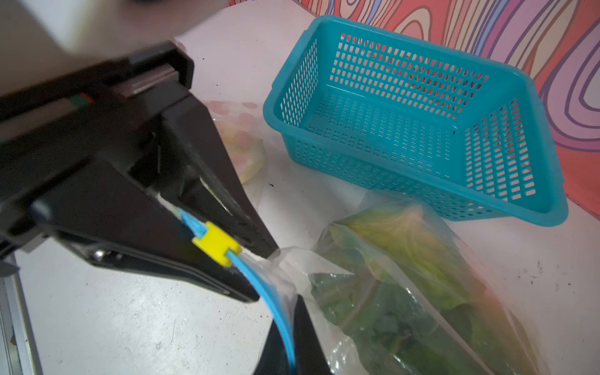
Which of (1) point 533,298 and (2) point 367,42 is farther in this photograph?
(2) point 367,42

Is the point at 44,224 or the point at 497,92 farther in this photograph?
the point at 497,92

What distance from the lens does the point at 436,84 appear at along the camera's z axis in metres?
0.38

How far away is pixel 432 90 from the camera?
0.39 meters

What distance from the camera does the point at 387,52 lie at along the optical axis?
1.209 ft

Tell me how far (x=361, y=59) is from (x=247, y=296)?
0.43 metres

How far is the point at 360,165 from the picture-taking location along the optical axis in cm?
27.5

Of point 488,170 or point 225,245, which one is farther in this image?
point 488,170

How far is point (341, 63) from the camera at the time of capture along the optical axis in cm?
40.8

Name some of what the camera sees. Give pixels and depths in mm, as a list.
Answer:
- yellow slider (216, 248): 82 mm

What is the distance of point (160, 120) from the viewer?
0.09 meters

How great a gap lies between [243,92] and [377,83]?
0.871ft

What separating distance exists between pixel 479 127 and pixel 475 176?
96mm

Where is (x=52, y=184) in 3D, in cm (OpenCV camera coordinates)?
(-6.9, -0.1, 6.1)

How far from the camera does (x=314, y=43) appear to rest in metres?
0.36

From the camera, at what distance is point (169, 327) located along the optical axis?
0.24 metres

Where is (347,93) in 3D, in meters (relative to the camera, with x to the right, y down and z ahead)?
(0.122, -0.183, 0.439)

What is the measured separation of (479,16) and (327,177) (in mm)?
374
